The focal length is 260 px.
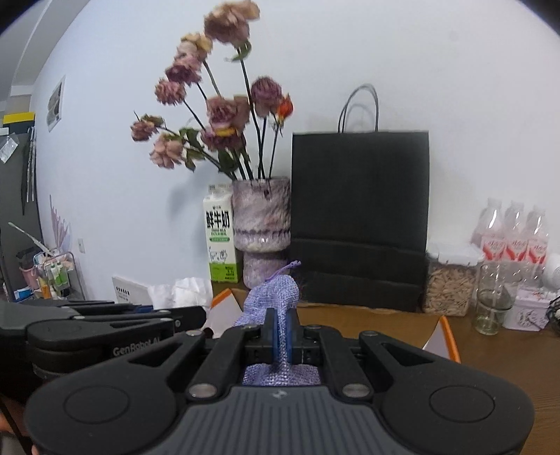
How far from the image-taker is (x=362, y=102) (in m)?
0.47

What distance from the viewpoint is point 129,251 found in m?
0.99

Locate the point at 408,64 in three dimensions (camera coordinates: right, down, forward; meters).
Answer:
(0.273, -0.403, 0.400)

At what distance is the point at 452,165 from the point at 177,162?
574 millimetres

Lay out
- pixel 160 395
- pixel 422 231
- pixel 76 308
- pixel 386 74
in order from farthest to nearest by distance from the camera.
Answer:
pixel 386 74 → pixel 422 231 → pixel 76 308 → pixel 160 395

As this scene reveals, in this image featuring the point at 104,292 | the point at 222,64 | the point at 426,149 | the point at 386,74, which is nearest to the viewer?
the point at 426,149

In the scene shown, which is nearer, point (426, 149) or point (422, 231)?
point (426, 149)

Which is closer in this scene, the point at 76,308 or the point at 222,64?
the point at 76,308

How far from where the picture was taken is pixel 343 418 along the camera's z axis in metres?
0.05

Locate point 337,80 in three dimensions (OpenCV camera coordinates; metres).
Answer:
(0.126, -0.386, 0.480)

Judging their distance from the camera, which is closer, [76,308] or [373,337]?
[373,337]

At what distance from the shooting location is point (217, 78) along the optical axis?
0.60 metres

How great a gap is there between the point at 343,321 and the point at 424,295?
0.638ft

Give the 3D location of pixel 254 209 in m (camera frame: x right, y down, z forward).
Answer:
(-0.052, -0.086, 0.513)

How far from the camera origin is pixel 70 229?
1.29m

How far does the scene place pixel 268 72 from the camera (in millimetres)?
536

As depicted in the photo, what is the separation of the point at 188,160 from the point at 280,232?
245 mm

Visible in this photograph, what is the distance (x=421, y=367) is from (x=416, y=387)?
0.034 feet

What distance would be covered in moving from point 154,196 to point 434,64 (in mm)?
917

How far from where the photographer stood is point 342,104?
1.618 feet

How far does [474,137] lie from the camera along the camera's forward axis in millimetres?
389

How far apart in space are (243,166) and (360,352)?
0.50 meters

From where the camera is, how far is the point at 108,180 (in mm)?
945
